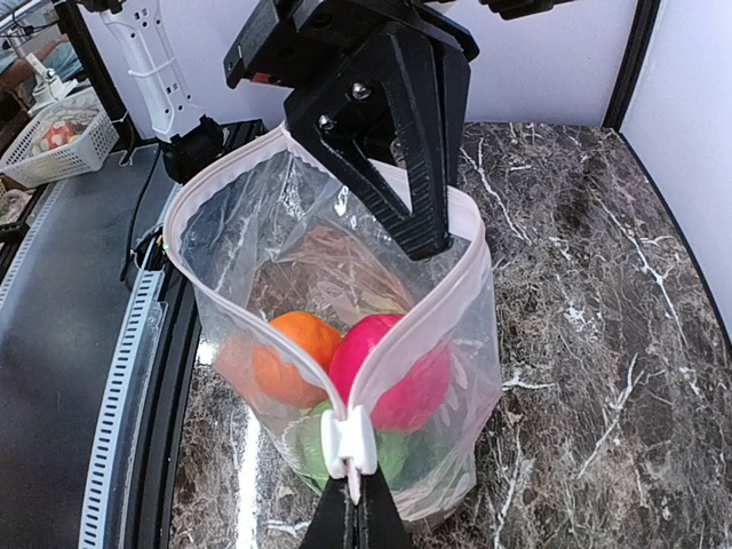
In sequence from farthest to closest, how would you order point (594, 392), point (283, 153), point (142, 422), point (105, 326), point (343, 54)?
point (105, 326)
point (142, 422)
point (594, 392)
point (283, 153)
point (343, 54)

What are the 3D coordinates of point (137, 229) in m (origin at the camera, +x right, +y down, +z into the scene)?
(-0.358, -0.076, 0.576)

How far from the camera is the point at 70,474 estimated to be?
1.160ft

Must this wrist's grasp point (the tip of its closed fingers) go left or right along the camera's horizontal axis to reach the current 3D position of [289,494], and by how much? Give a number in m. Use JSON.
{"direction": "left", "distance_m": 0.065}

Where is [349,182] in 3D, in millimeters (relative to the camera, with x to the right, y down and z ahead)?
(-2, -36, 149)

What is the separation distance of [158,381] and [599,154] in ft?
2.528

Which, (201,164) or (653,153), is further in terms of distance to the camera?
(653,153)

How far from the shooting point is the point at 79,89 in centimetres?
97.6

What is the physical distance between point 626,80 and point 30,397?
1140 millimetres

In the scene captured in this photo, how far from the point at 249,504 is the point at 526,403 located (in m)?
0.303

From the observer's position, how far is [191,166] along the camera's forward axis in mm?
483

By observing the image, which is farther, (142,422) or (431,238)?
(142,422)

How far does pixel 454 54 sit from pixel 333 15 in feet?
0.175

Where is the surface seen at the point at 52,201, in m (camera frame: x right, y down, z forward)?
(-0.657, -0.159, 0.664)

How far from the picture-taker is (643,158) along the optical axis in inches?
22.84

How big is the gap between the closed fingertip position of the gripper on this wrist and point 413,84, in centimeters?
11.7

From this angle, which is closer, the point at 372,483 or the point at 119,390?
the point at 372,483

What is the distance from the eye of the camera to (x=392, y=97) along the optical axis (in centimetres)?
11.9

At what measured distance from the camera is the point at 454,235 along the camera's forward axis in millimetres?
131

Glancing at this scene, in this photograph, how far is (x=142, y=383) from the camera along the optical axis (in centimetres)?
42.0

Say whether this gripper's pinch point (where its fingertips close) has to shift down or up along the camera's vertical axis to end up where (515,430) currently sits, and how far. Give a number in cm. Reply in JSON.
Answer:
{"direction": "down", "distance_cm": 10.7}

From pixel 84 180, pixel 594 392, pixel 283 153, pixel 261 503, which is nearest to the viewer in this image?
pixel 283 153

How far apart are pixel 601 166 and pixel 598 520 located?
0.542 m

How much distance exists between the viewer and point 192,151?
47.1cm

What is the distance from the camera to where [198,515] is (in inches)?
13.08

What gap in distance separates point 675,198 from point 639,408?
392 millimetres

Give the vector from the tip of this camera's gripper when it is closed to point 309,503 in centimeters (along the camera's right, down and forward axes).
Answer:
(-4.5, 17.1, 24.3)
